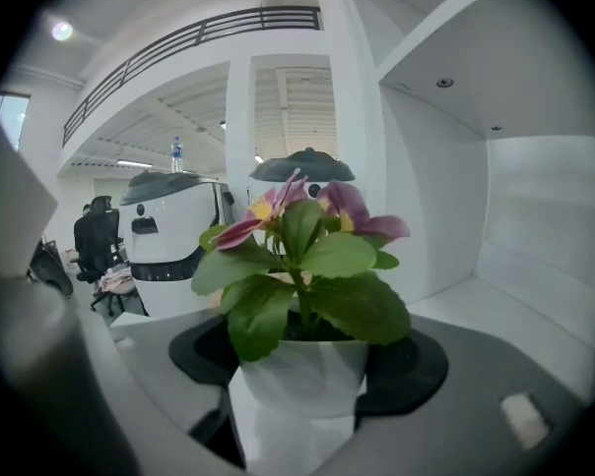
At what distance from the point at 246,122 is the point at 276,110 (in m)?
1.806

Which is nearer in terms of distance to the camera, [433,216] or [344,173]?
[433,216]

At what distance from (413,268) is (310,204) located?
13.5 cm

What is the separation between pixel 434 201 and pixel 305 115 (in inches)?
136.96

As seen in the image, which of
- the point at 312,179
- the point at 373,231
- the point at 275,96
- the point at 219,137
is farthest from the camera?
the point at 219,137

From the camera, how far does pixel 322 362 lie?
72 millimetres

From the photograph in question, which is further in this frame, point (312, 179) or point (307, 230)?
point (312, 179)

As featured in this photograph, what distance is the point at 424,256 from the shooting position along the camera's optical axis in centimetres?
13.2

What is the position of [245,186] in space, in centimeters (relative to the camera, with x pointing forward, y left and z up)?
(122.6, 45.4, 45.0)

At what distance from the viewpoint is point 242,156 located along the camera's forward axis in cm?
115.2

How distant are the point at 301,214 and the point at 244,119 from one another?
1.492 m

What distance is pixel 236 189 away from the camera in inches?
47.67

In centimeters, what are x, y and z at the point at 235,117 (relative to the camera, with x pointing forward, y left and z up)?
(105.1, 56.0, 106.7)

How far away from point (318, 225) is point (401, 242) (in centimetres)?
9.6

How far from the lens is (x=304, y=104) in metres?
2.157

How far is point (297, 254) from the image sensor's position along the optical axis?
0.090 m

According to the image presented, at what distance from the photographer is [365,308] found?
0.069 m

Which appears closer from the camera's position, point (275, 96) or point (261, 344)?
point (261, 344)

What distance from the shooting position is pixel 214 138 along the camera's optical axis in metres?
2.928

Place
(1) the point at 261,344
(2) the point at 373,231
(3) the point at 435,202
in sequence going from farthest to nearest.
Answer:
(3) the point at 435,202
(2) the point at 373,231
(1) the point at 261,344

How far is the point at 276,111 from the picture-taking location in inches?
90.09

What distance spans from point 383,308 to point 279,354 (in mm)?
65

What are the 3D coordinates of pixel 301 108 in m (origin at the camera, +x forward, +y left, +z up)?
(2.288, -0.060, 2.473)
